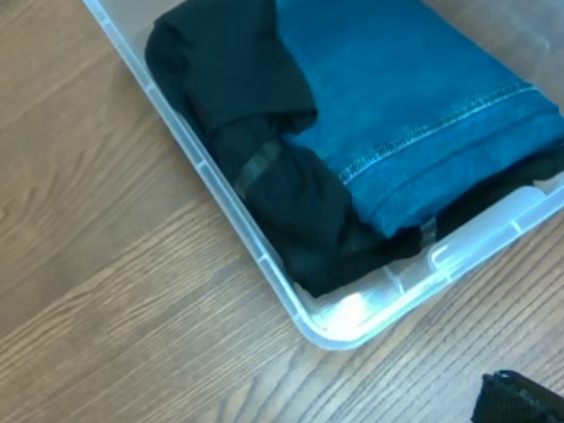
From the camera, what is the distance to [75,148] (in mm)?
550

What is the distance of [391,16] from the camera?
45.7 cm

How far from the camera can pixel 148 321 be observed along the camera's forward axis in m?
0.48

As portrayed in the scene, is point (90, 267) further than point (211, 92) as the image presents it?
Yes

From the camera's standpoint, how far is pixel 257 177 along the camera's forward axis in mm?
372

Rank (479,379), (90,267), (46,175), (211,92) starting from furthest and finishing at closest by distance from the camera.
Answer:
(46,175) → (90,267) → (479,379) → (211,92)

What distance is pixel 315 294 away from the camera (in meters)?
0.43

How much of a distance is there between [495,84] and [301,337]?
0.802 feet

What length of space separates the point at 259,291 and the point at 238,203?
0.445 feet

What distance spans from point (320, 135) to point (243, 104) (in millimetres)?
62

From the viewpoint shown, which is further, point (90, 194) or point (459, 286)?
point (90, 194)

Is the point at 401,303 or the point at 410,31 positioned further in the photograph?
the point at 410,31

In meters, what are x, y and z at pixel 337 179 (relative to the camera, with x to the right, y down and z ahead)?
(0.038, -0.023, 0.394)

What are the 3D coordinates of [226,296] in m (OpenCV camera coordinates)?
(-0.049, 0.074, 0.480)

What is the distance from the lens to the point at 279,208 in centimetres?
36.3

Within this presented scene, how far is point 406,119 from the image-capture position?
40.6 centimetres

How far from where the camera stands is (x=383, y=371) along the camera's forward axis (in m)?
0.45

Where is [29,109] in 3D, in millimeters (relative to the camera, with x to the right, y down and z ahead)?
(-276, -112, 575)

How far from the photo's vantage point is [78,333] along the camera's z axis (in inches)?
19.03

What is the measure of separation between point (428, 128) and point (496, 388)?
324mm

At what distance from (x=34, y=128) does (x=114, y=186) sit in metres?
0.12

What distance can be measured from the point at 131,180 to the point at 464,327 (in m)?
0.32

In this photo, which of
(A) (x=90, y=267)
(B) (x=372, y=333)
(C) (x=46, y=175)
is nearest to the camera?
(B) (x=372, y=333)
